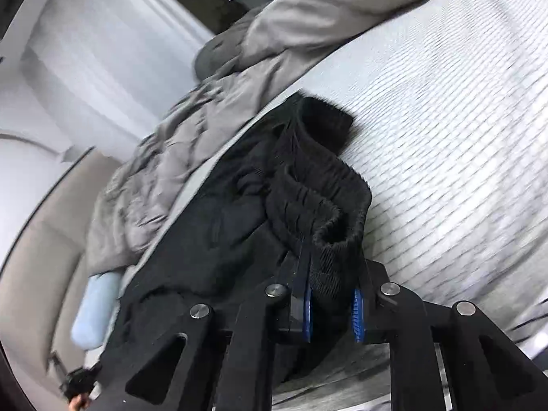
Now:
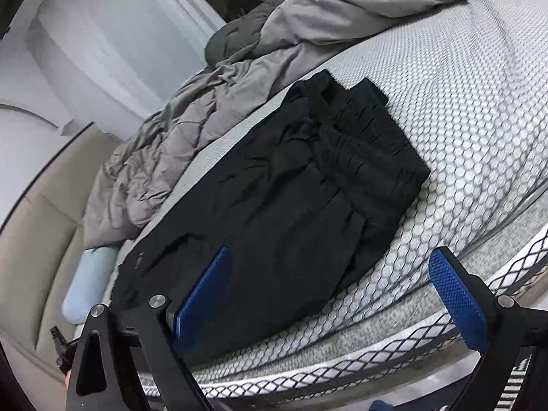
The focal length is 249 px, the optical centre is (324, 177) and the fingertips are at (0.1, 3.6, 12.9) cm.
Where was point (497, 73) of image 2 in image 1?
[499, 59]
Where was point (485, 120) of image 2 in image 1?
[490, 121]
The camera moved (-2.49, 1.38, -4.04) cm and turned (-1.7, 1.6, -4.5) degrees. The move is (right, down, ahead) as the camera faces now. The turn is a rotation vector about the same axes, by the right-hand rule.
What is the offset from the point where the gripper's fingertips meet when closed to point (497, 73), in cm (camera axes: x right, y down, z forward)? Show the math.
In image 1: (499, 59)
Lens distortion: too large to triangulate
Estimated depth ≈ 19.5 cm
Right of the camera ≈ 18.0 cm
Down from the camera ≈ -10.8 cm
From the fingertips = (right, down, depth) - fingertips = (18.0, -10.8, 19.5) - (0.1, 3.6, 12.9) = (17.9, -14.4, 6.6) cm
Would closing now pinch that exact spot? no
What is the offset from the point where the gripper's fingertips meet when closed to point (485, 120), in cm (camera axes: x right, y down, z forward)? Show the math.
In image 1: (490, 121)
Lens distortion: too large to triangulate
Estimated depth ≈ 17.9 cm
Right of the camera ≈ 14.0 cm
Down from the camera ≈ -5.0 cm
From the fingertips = (right, down, depth) - fingertips = (14.0, -5.0, 17.9) - (0.1, 3.6, 12.9) = (13.9, -8.6, 5.0) cm
Would closing now pinch that exact spot? no
